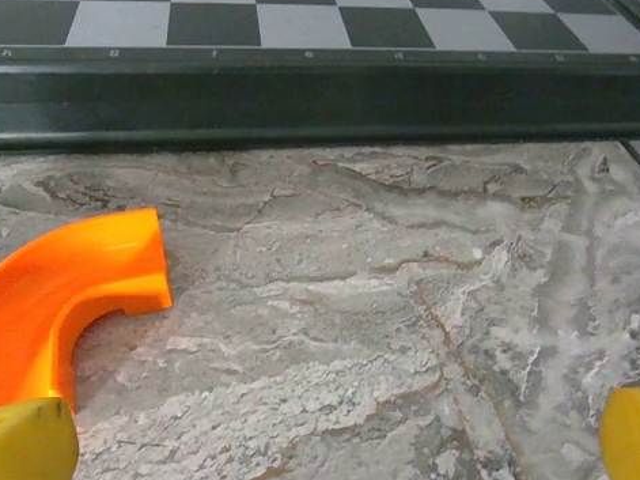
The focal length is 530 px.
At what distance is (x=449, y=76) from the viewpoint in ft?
0.77

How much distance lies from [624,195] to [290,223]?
0.521 ft

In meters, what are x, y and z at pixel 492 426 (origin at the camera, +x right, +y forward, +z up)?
(0.055, 0.168, -0.059)

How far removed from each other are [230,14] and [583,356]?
20.6 cm

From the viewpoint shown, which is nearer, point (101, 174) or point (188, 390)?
point (188, 390)

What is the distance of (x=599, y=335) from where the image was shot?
0.19 m

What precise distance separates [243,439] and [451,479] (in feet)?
0.20

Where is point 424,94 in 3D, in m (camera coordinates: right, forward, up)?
(0.048, 0.239, 0.067)

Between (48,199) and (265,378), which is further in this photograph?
(48,199)

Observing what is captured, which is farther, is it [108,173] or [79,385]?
[108,173]

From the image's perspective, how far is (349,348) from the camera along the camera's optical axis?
18.2 cm

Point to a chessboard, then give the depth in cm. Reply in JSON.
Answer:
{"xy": [305, 15], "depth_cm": 24.7}

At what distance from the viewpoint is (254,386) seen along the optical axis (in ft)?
0.56

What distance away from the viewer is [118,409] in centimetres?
16.2

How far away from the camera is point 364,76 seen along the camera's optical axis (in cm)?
22.9

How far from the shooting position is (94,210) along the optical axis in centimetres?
21.3

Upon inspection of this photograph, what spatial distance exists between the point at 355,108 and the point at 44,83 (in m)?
0.13

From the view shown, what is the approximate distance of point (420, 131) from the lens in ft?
0.82
